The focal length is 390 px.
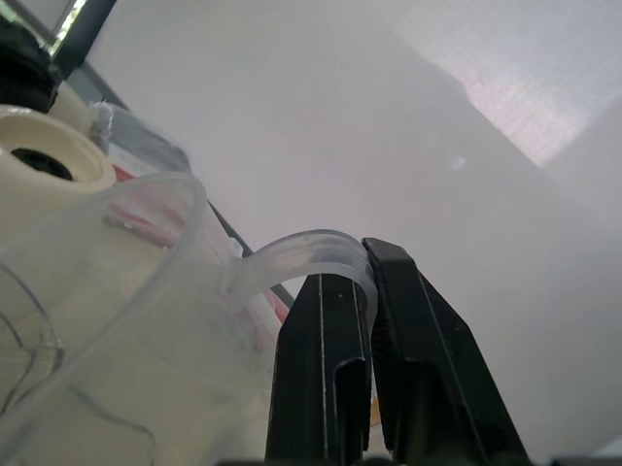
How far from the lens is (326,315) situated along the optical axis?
0.068m

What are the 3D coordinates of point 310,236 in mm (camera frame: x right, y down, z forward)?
(1, 1, 88)

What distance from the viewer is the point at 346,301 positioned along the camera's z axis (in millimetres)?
70

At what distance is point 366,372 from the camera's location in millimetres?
62

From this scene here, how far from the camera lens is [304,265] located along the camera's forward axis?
0.080 metres

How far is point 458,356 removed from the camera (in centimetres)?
6.2

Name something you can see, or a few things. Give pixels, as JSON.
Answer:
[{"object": "wall", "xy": [466, 127]}]

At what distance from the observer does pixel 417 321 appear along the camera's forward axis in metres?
0.067

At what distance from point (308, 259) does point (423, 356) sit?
0.099ft

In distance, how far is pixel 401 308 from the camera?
6.9 cm

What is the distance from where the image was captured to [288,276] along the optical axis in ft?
0.265

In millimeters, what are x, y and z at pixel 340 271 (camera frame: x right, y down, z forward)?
(7, 8, 77)
